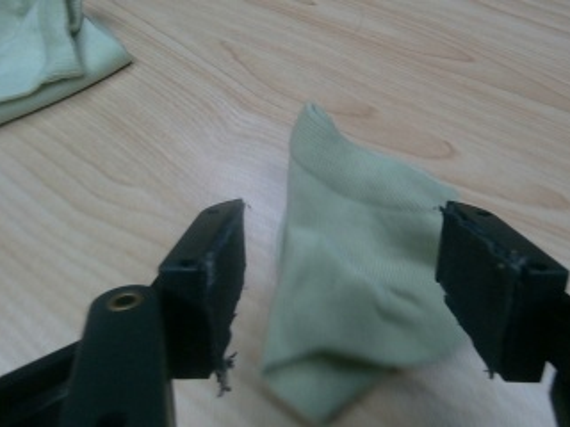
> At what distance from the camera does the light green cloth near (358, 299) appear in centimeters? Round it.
13 centimeters
